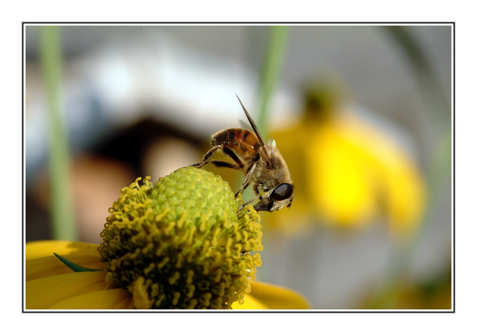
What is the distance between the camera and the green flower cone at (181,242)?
Its depth is about 3.5 in.
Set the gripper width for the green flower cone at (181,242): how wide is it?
I'd put it at 0.8 in.
